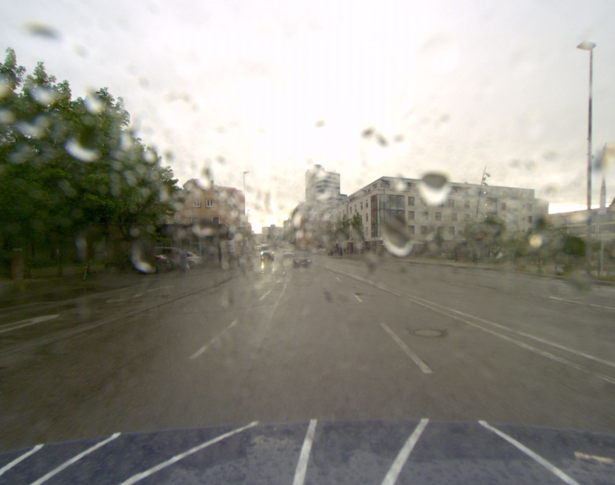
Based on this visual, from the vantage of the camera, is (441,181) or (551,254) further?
(441,181)

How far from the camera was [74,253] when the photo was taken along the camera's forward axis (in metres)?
28.4

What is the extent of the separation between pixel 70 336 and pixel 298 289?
8.75 m

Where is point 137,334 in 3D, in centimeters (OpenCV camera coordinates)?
(-374, 203, 723)

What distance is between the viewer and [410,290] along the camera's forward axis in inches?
519

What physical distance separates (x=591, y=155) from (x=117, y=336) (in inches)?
719

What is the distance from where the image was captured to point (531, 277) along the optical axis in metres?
17.3

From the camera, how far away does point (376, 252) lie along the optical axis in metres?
68.7

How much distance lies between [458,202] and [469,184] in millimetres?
6509

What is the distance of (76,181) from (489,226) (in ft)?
134

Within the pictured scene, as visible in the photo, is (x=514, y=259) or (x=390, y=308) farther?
(x=514, y=259)

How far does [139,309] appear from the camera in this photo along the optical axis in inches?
408

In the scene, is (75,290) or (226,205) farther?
(226,205)

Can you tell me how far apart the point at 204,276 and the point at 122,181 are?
762cm

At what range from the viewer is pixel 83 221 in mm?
20166

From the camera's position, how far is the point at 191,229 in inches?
1356

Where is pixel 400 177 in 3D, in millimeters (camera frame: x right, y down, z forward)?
(19627, -13589, 69345)

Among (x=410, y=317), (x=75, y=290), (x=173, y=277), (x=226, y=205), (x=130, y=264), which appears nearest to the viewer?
(x=410, y=317)

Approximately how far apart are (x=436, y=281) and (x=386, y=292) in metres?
4.47

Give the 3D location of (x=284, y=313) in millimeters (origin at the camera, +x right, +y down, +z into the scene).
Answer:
(-633, 1969, 8955)

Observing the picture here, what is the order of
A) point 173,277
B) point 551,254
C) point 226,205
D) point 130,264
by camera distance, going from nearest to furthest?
point 173,277 → point 130,264 → point 551,254 → point 226,205

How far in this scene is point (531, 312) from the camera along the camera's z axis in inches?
327

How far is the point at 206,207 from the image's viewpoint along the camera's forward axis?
5086cm
